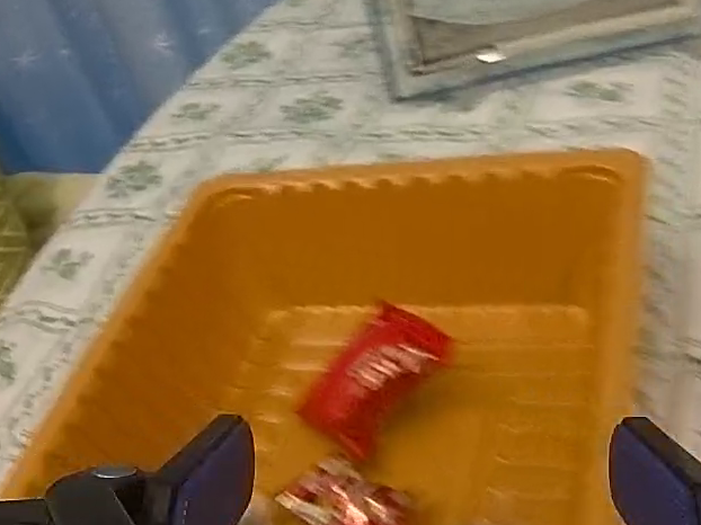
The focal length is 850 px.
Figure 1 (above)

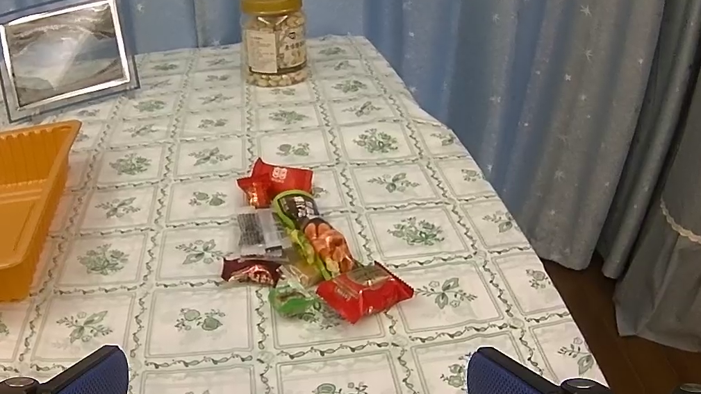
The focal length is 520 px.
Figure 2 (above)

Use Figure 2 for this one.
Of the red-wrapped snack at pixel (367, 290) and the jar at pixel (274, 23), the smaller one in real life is the red-wrapped snack.
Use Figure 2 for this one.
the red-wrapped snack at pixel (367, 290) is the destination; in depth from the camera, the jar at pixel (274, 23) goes closer
